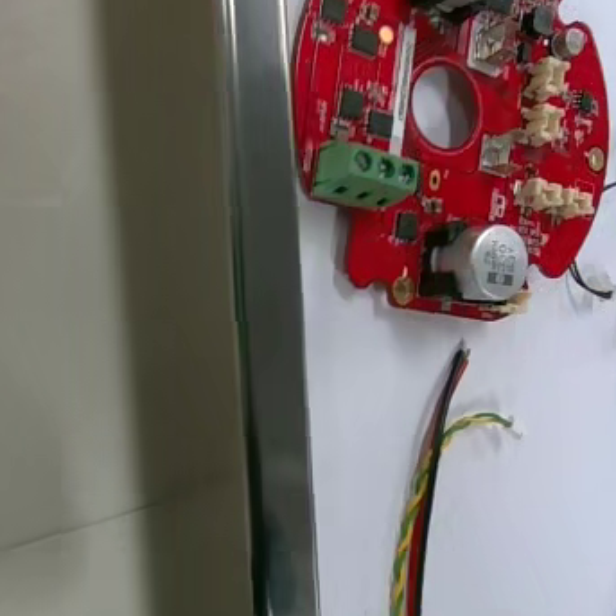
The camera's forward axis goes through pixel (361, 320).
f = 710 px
<question>Where in 3D space is the green connector, relative to the camera? Use the camera axes x right, y up, z backward and give the answer in cm.</question>
<answer>(-0.1, 2.9, -14.1)</answer>
